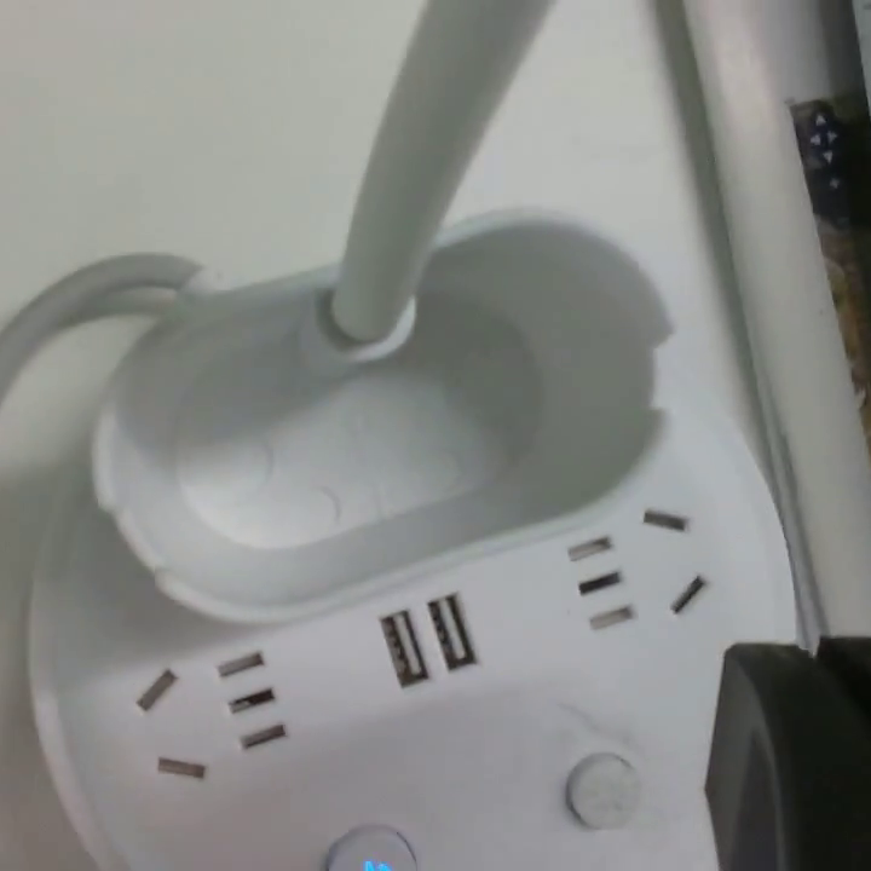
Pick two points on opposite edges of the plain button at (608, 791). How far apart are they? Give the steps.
Actual size ≈ 1.3 cm
Edges: (566, 791), (640, 791)
Apparent size = 640 - 566 = 74 px
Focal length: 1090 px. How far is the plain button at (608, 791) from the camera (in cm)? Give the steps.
Depth = focal length * actual size / apparent size = 1090 * 1.3 / 74 = 19.1 cm
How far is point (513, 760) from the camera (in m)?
0.190
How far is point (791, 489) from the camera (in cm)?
22.0
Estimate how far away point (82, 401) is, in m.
0.202
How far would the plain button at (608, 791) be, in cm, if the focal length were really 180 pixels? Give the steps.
Depth = focal length * actual size / apparent size = 180 * 1.3 / 74 = 3.2 cm
